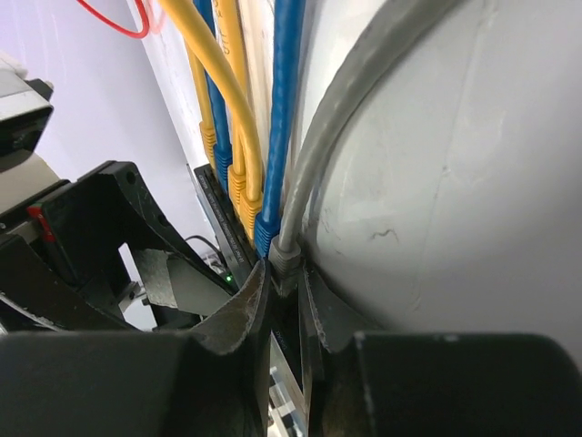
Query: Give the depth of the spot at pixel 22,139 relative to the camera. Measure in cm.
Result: 16.6 cm
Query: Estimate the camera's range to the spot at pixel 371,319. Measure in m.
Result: 0.109 m
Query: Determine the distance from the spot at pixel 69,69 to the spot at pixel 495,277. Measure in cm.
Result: 68.6 cm
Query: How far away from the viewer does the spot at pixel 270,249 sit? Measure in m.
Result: 0.139 m
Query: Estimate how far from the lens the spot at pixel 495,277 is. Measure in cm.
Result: 5.4 cm
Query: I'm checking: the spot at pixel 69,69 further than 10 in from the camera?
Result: yes
